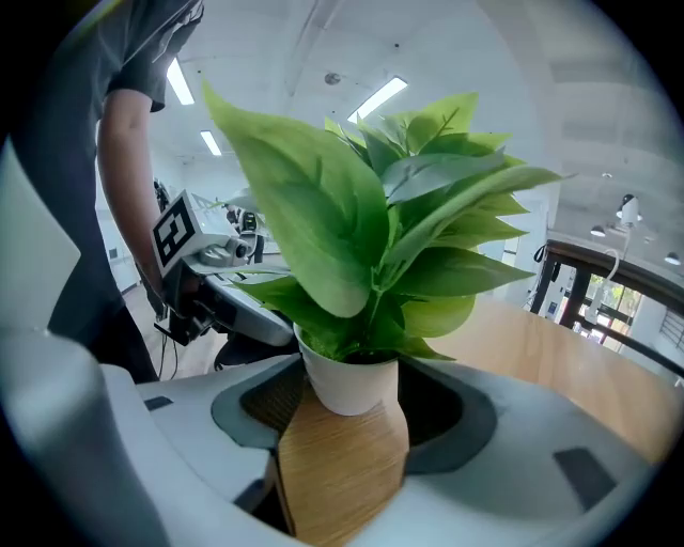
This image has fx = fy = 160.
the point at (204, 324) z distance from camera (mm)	164
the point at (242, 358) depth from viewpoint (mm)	156
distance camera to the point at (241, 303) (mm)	149
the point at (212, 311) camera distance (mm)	150
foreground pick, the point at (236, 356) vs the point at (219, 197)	point at (236, 356)
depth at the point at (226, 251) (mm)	190
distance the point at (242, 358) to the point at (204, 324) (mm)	70
